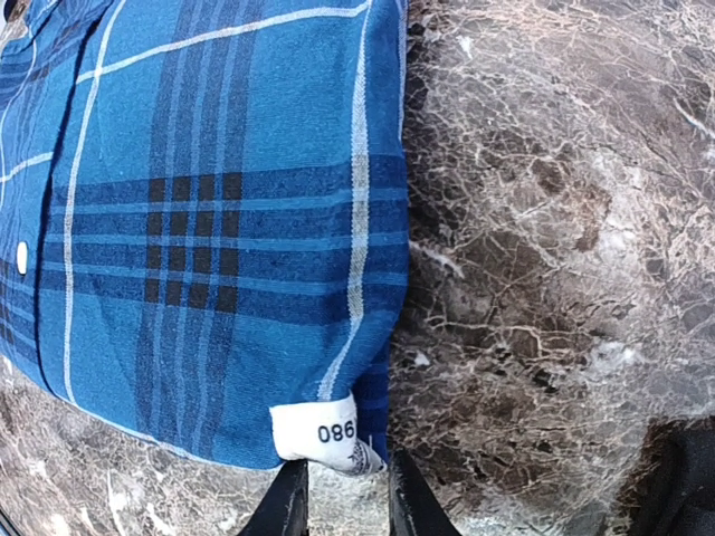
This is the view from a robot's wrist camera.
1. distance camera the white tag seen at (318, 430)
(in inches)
3.1 in
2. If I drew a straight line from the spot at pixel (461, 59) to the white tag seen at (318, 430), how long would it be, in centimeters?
10.9 cm
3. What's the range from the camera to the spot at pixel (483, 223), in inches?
3.9 in
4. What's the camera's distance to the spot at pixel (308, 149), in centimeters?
8.7 cm
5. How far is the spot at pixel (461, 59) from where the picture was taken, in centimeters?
10.1 cm
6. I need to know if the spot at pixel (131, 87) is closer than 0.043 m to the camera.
nope
